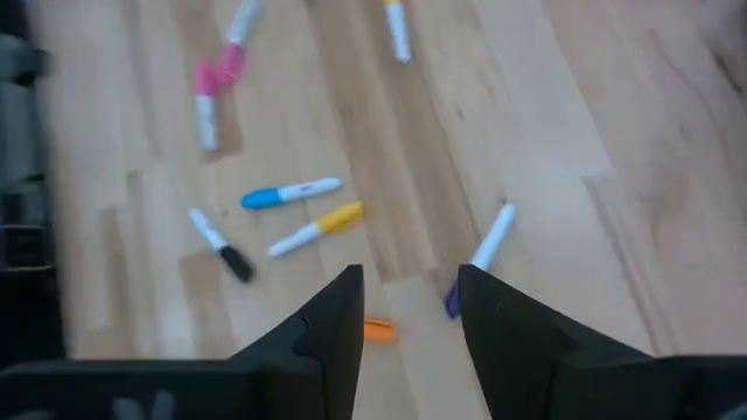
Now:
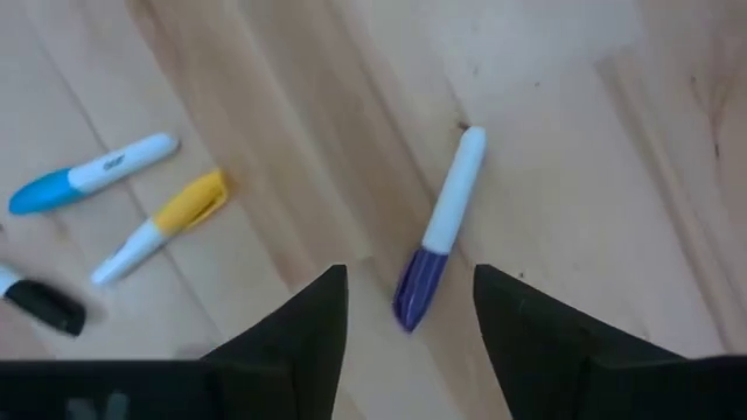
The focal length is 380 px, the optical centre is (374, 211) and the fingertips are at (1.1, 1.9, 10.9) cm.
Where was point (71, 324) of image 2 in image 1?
[245, 276]
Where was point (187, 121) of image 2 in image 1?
[349, 175]
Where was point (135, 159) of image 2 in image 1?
[318, 188]
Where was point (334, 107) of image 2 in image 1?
[433, 182]
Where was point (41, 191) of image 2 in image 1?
[260, 196]
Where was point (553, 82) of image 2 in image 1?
[557, 185]
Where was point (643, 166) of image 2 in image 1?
[609, 241]
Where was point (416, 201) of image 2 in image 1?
[469, 240]
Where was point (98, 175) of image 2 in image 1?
[295, 193]
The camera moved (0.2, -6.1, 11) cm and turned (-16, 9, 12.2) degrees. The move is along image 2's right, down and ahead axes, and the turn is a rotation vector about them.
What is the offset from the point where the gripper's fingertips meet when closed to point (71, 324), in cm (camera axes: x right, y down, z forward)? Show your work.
In image 1: (245, 276)
Lens distortion: small
With the camera's turn undone = (245, 276) rotated by (16, -9, -12.2) degrees = (184, 204)
Disparity in y = 204 - 324 = -120 px
Pixels from centre = 204 - 211 = -7 px
Depth = (focal length · move down - pixels from centre · move ahead) / disparity = (380 · (-6.1) - (-7) · 11) / (-120) = (-2318 - (-77)) / (-120) = -2241 / (-120) = 18.7 cm
Right of the camera ≈ -15.1 cm
Down from the camera ≈ 5.7 cm
From the fingertips = (right, down, depth) - fingertips = (-15.1, 5.7, 18.7) - (1.1, 1.9, 10.9) = (-16.2, 3.8, 7.8) cm
Is that point where the fingertips would close? no
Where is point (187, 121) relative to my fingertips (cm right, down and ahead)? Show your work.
In image 1: (349, 175)
Lens distortion: small
With the camera's turn undone = (349, 175) rotated by (16, -9, -12.2) degrees = (264, 74)
Disparity in x = 264 - 187 = 77 px
Pixels from centre = 264 - 374 = -110 px
Depth = (focal length · move right - pixels from centre · move ahead) / disparity = (380 · 0.2 - (-110) · 11) / 77 = (76 - (-1210)) / 77 = 1286 / 77 = 16.7 cm
Right of the camera = (x - centre x) · depth / focal length = (187 - 374) · 16.7 / 380 = -8.2 cm
Down from the camera = (y - centre y) · depth / focal length = (121 - 211) · 16.7 / 380 = -4.0 cm
From the fingertips = (right, down, depth) - fingertips = (-8.2, -4.0, 16.7) - (1.1, 1.9, 10.9) = (-9.3, -5.9, 5.8) cm
Is that point where the fingertips would close? no
